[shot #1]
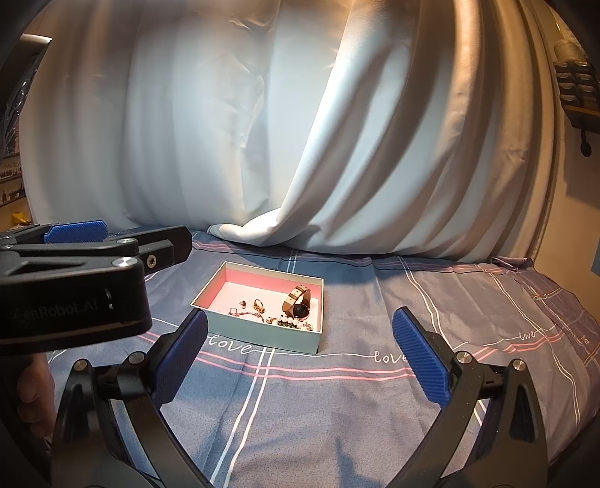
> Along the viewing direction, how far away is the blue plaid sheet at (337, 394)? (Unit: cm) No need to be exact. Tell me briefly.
About 25 cm.
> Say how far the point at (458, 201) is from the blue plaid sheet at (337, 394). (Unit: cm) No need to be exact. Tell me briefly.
Looks like 55 cm.
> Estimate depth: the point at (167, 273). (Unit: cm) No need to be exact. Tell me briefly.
I'd say 47 cm.
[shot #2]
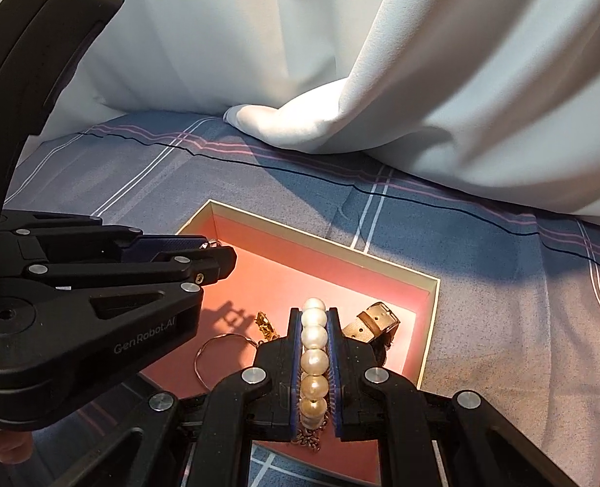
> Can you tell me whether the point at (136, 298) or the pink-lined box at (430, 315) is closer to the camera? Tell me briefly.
The point at (136, 298) is the nearer one.
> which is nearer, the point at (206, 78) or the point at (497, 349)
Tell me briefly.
Looks like the point at (497, 349).
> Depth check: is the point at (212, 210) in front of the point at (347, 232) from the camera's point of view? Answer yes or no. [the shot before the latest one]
No
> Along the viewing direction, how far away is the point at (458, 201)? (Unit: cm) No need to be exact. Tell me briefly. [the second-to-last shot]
Estimated at 51 cm.
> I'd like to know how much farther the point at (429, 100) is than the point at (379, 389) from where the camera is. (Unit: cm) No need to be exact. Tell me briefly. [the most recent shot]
The point at (429, 100) is farther by 14 cm.
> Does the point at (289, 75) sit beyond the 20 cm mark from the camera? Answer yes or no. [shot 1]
Yes
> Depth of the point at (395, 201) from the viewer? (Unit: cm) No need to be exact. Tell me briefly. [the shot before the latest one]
Somewhere near 48 cm.
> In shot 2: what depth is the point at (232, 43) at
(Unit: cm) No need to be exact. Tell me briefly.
32 cm.
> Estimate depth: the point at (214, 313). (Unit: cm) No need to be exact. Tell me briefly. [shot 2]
Close to 24 cm.
